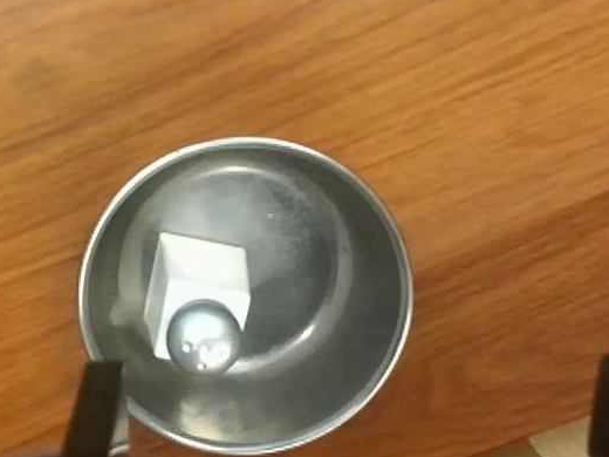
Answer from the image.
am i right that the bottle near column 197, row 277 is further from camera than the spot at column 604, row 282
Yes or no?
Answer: No.
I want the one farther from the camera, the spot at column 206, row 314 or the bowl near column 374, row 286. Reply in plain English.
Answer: Of the spot at column 206, row 314 and the bowl near column 374, row 286, the more distant from the viewpoint is the bowl near column 374, row 286.
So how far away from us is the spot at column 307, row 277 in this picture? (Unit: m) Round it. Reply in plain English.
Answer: The spot at column 307, row 277 has a depth from the camera of 0.35 meters.
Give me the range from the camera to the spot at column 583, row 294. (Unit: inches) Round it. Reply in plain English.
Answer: The spot at column 583, row 294 is at a depth of 15 inches.
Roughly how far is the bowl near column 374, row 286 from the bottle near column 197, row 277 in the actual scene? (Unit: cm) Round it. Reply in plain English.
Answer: The direct distance between the bowl near column 374, row 286 and the bottle near column 197, row 277 works out to 7 centimeters.
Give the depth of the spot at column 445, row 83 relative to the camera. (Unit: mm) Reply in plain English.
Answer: The spot at column 445, row 83 sits 344 millimeters from the camera.
